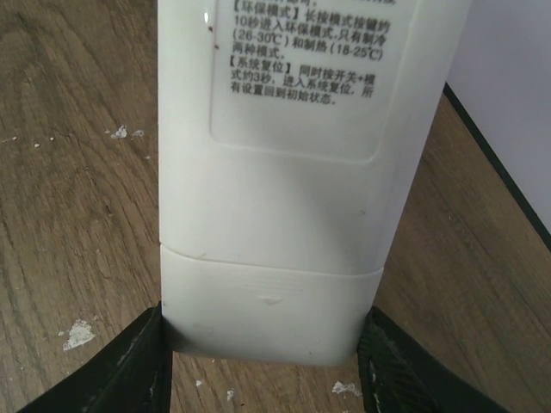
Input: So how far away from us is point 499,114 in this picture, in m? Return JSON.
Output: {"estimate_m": 0.407}
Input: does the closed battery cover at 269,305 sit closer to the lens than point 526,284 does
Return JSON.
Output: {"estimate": true}
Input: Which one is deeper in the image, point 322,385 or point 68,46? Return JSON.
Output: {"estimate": "point 68,46"}
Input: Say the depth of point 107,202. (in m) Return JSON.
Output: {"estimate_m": 0.263}
